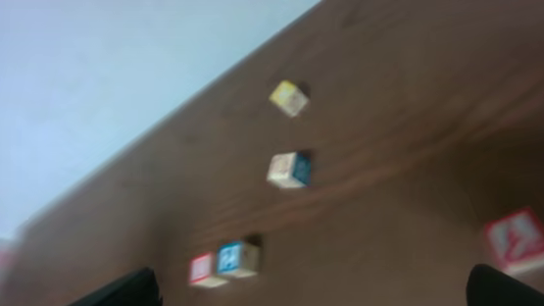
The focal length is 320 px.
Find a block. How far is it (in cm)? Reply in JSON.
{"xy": [289, 166], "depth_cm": 33.8}
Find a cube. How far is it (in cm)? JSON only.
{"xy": [237, 261], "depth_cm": 32.7}
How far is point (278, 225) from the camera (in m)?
0.356
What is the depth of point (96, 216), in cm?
64.8
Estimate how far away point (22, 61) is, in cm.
53.4
